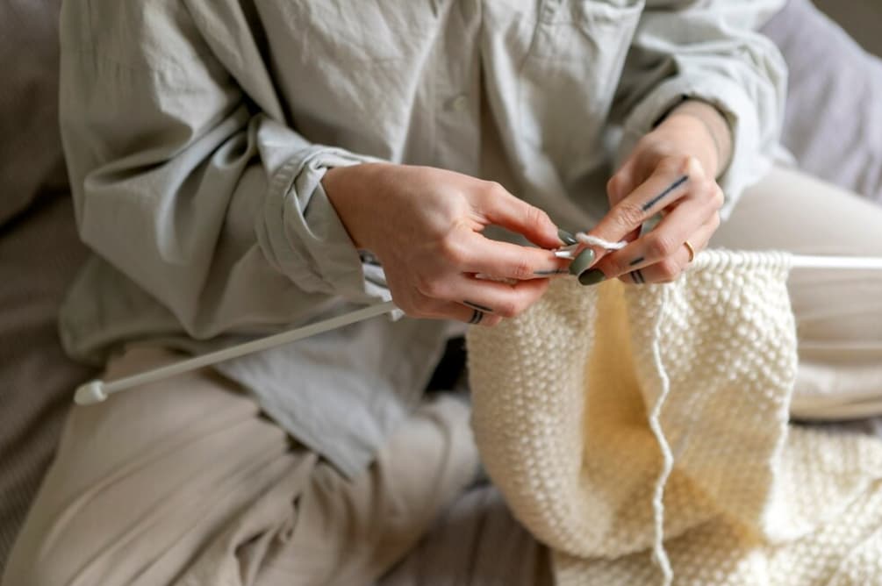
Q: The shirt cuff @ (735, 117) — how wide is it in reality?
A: 8.9 centimeters.
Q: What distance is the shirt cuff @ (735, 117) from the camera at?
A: 82.4 centimeters.
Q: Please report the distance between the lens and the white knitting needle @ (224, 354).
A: 75.7 centimeters.
